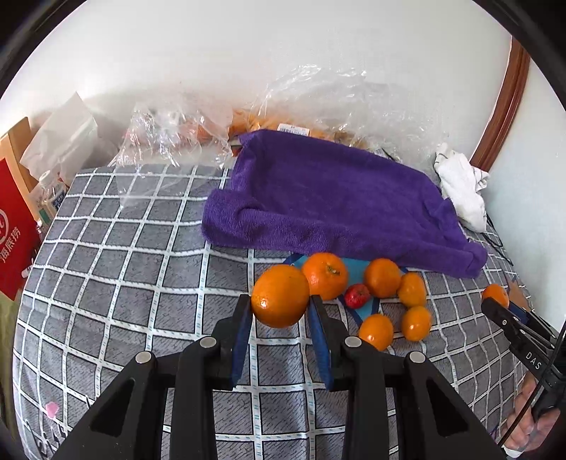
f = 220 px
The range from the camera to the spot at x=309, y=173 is 0.305 metres.
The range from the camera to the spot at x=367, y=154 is 0.338 metres.
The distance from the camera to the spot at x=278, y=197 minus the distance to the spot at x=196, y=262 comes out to 0.072 metres.
